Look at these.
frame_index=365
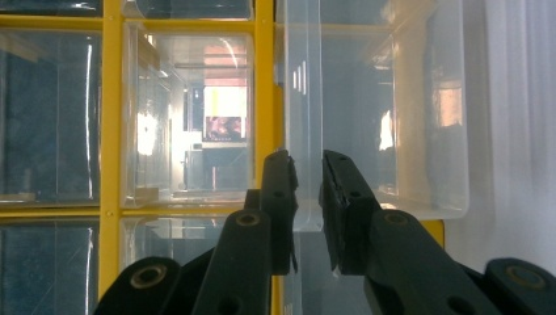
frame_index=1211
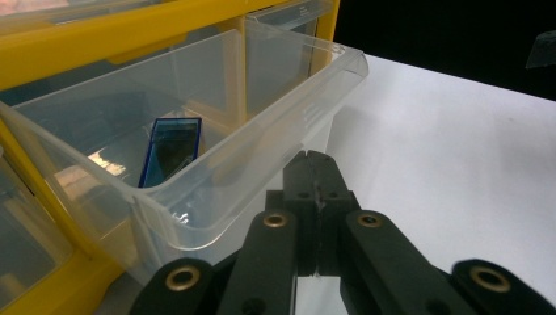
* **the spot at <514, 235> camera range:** 19.3 centimetres
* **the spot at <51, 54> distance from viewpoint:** 8.7 centimetres
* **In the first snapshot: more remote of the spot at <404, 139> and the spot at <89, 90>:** The spot at <89, 90>
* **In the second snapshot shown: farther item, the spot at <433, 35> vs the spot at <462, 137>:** The spot at <433, 35>
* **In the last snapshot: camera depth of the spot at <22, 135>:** 8.6 centimetres
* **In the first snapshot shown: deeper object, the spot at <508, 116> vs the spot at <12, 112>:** The spot at <12, 112>
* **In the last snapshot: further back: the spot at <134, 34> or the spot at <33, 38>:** The spot at <134, 34>
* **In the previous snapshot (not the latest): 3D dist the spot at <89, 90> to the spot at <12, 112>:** 6.5 centimetres
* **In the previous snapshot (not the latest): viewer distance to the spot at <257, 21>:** 18.3 centimetres
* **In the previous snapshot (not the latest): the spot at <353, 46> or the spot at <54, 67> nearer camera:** The spot at <353, 46>
